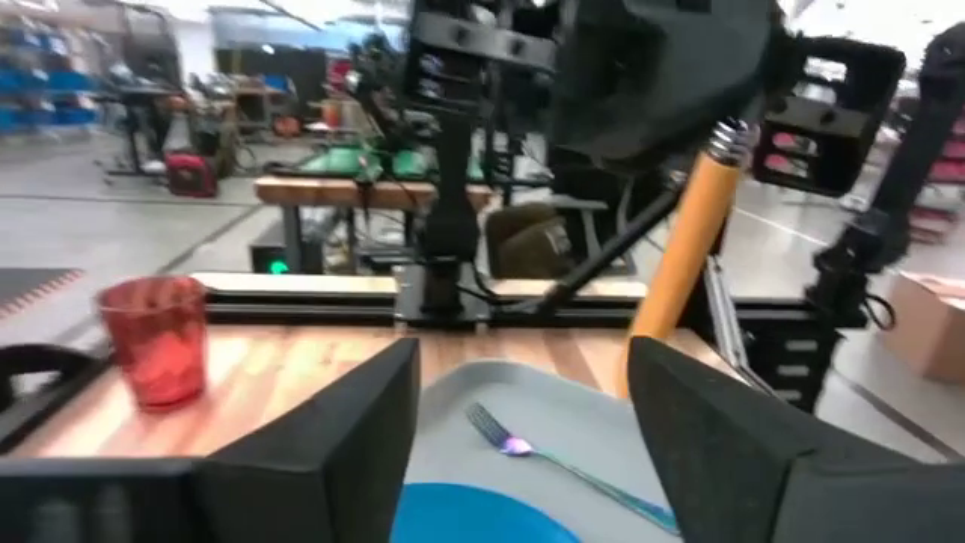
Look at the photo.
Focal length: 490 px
The orange handle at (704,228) would vanish from the frame earliest under a pan in which direction, right or left?
left
Suppose the orange handle and a cup placed at the exact middle of the image trade positions. Which way does the cup travel, left or right?
right
